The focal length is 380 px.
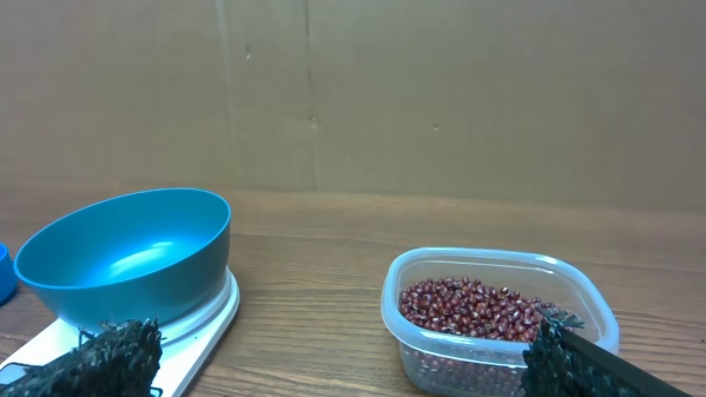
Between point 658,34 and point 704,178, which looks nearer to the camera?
point 658,34

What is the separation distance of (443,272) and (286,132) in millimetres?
385

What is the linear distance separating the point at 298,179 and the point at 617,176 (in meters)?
0.489

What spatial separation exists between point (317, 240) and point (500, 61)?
35.3 centimetres

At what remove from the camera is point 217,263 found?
12.71 inches

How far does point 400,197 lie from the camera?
62.6 cm

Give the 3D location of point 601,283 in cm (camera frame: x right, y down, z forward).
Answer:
(26.8, 9.1, 41.2)

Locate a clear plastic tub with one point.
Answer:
[499,332]

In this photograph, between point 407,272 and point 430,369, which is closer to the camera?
point 430,369

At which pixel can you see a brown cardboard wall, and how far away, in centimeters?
(446, 85), 55.7 centimeters

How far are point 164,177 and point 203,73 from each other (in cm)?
21.3

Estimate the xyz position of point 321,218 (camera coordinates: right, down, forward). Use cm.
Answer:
(-4.6, 2.9, 56.1)

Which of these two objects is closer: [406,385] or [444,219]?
[406,385]

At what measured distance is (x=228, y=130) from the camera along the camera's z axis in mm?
644

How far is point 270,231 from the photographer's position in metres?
0.530

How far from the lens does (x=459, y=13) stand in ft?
1.705

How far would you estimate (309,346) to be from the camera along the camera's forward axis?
0.337 metres

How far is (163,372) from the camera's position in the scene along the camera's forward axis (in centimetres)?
28.7

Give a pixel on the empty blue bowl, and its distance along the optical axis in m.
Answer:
(125, 256), 0.387 m

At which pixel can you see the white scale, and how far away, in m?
[198,326], 0.324 m

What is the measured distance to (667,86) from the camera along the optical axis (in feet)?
1.668
